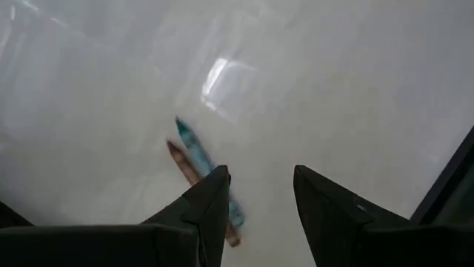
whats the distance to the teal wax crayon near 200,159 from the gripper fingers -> 0.073 m
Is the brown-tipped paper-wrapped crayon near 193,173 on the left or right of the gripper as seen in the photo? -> left
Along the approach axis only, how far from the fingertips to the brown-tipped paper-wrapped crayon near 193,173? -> 0.057 m
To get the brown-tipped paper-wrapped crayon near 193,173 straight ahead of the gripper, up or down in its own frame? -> down
